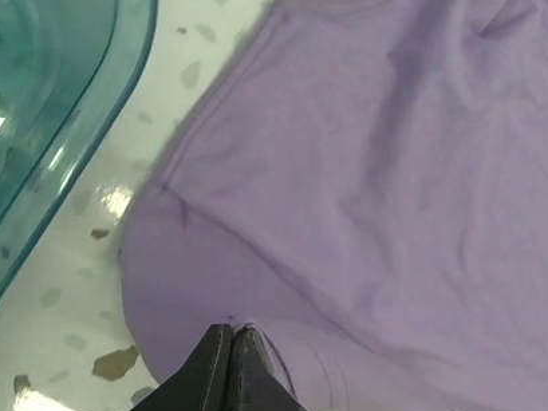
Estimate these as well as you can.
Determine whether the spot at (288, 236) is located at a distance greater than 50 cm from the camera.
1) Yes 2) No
2) No
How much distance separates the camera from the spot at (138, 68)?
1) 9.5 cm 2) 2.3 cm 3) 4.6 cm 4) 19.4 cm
4) 19.4 cm
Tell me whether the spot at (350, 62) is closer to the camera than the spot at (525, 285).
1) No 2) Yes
2) Yes
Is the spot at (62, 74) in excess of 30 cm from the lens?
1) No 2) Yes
1) No
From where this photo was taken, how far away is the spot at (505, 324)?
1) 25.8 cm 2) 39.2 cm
2) 39.2 cm
